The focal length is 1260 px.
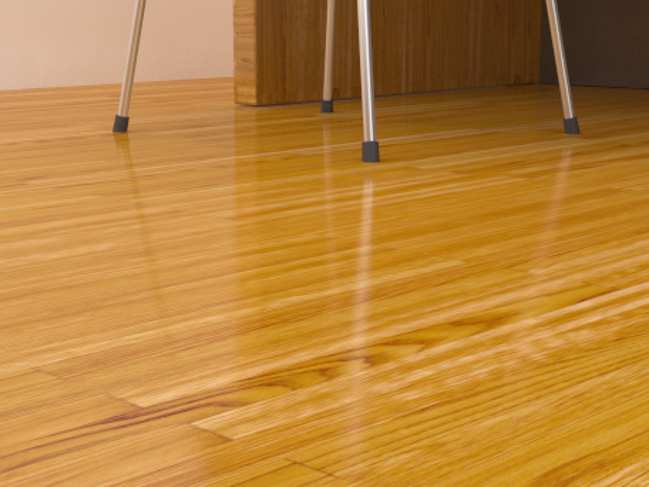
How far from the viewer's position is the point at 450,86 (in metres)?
2.19

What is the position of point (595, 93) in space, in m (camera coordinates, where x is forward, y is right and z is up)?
(2.14, 0.46, 0.25)

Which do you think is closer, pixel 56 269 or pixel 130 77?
pixel 56 269

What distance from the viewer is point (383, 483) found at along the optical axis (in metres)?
0.42

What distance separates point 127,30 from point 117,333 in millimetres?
1857

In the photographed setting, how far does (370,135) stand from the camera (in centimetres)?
125

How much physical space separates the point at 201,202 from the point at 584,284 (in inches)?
14.9

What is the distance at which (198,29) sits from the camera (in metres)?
2.52

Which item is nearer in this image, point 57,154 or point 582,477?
point 582,477

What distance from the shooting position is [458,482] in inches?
16.7

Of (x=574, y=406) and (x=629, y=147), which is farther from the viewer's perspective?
(x=629, y=147)

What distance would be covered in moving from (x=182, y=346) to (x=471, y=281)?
20 cm

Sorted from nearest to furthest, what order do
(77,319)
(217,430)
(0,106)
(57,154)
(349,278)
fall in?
(217,430)
(77,319)
(349,278)
(57,154)
(0,106)

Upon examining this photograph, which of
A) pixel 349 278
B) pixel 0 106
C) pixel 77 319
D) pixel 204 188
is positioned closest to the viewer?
pixel 77 319

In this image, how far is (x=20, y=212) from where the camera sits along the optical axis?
952mm

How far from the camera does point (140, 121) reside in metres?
1.65

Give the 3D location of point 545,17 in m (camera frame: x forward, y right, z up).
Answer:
(2.35, 0.41, 0.42)

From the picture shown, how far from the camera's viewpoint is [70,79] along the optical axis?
91.1 inches

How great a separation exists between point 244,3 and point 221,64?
2.37 feet

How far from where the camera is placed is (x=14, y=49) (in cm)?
222

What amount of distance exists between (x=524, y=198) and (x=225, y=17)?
1.64 m

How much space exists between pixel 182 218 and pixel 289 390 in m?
0.42

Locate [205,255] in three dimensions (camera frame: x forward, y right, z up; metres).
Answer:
(0.79, -0.07, -0.01)
